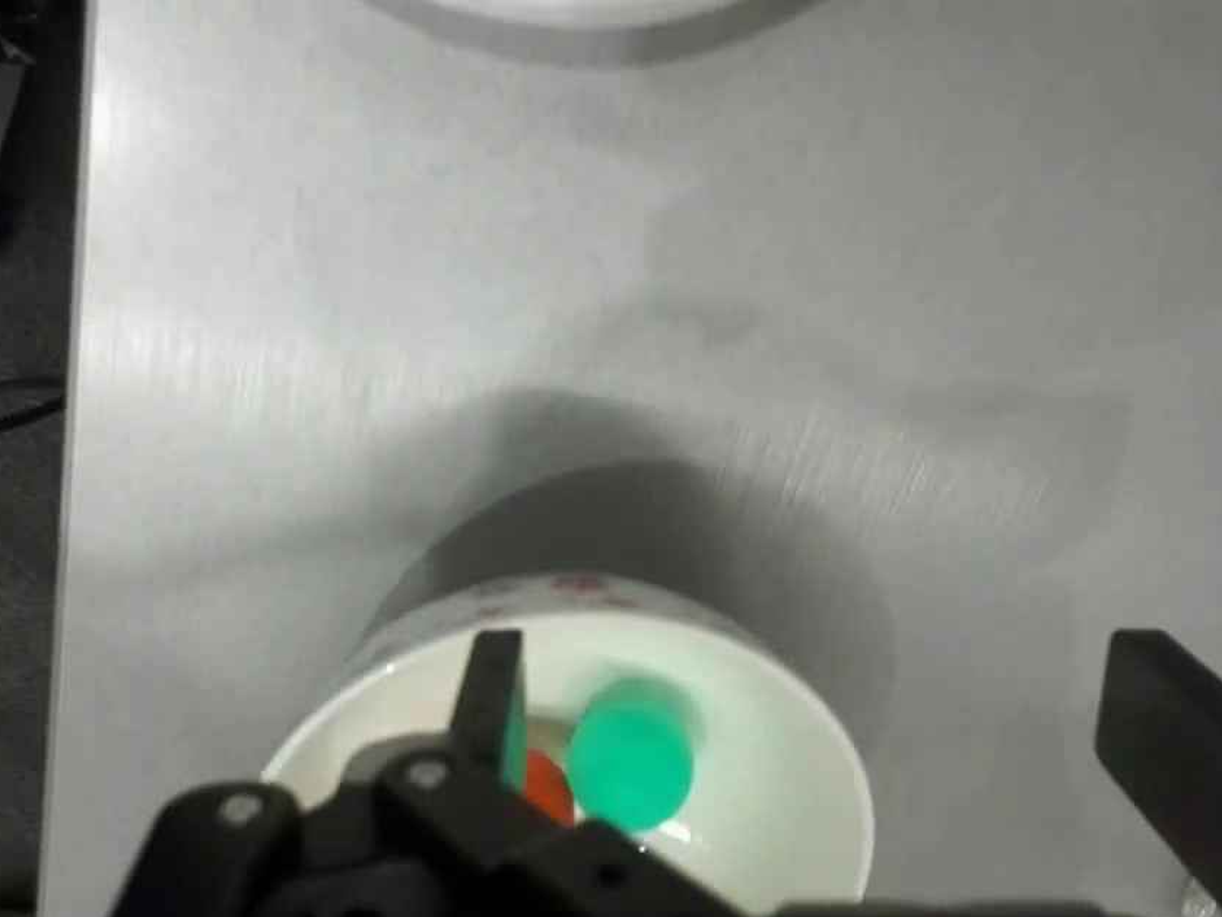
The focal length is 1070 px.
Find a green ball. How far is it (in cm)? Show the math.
Position in the image: (632, 754)
Opposite edges: (567, 754), (692, 754)
Apparent size = 692 − 567 = 125 px
True size ≈ 3.9 cm
Distance from the camera = focal length × true size ÷ apparent size = 1070 × 3.9 ÷ 125 = 33.4 cm
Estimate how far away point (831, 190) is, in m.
0.293
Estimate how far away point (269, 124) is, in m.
0.263
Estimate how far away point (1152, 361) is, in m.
0.334
